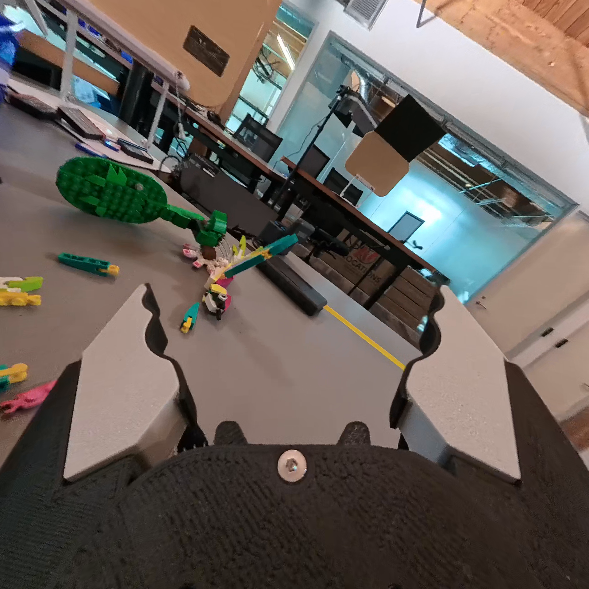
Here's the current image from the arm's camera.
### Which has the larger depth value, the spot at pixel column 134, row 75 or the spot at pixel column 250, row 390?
the spot at pixel column 134, row 75

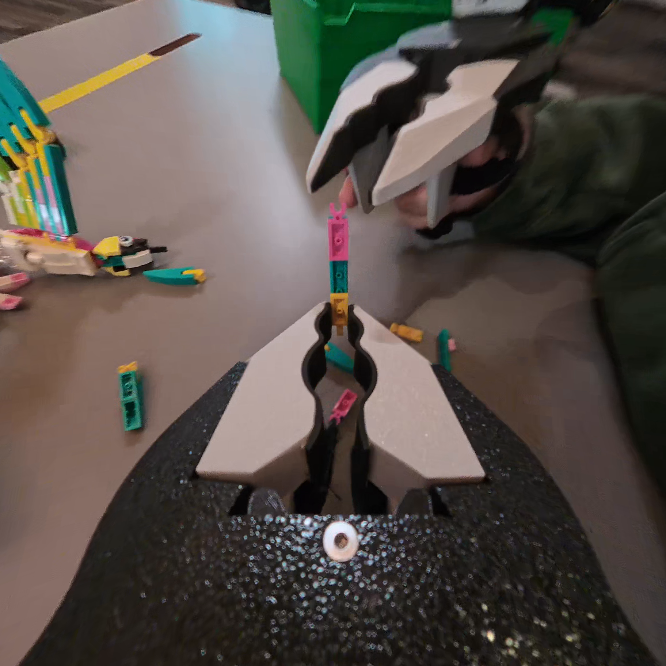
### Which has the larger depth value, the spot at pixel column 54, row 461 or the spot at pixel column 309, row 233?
the spot at pixel column 309, row 233

